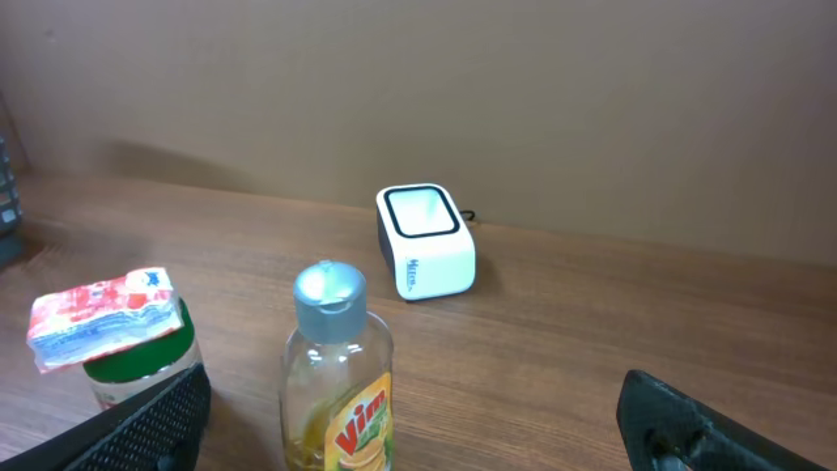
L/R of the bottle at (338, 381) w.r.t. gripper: left
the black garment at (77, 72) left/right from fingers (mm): Black garment not found.
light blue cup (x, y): No light blue cup in view.
